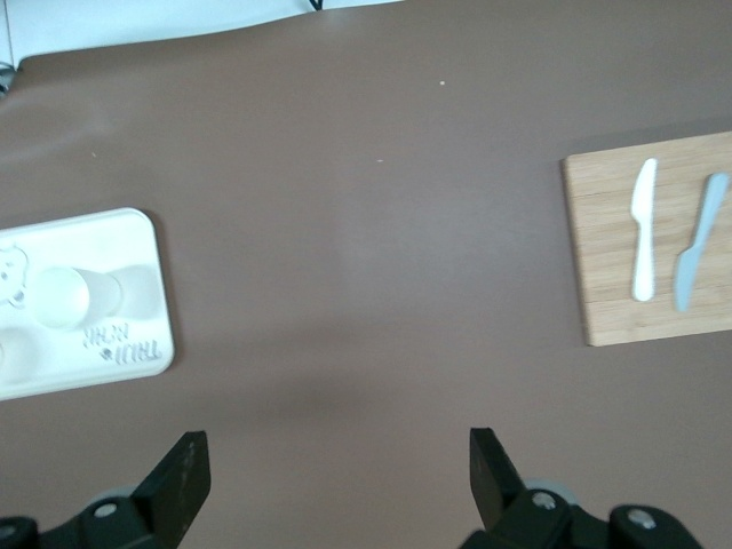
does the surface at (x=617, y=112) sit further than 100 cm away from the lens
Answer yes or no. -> no
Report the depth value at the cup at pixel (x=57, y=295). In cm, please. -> 51.3 cm
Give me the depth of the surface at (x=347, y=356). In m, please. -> 0.571 m
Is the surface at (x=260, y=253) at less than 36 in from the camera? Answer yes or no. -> yes
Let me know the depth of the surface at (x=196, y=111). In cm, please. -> 57.8 cm
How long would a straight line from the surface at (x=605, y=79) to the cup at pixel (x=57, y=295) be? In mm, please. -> 716 mm
